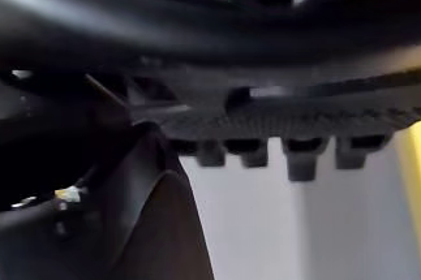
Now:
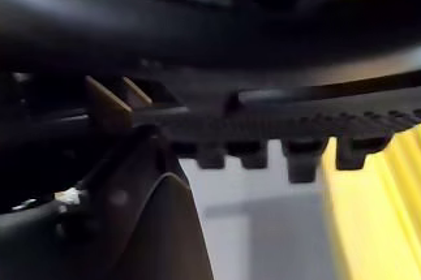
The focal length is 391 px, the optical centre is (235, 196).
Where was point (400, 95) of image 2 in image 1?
on the gripper
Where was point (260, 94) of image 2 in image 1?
on the gripper
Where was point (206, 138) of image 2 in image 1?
on the gripper
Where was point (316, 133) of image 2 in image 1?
on the gripper
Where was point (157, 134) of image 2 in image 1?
on the gripper
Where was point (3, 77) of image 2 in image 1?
on the gripper
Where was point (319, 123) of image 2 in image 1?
on the gripper
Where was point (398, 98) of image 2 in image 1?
on the gripper
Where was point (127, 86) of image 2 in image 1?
on the gripper
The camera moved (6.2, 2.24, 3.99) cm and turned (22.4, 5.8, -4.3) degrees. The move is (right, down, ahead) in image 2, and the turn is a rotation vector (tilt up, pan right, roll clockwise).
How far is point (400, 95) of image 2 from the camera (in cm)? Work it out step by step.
Match in image 1: it moves with the camera, so can't triangulate
Estimated depth ~ 6.7 cm
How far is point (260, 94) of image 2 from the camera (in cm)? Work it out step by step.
Match in image 1: it moves with the camera, so can't triangulate
Estimated depth ~ 6.8 cm
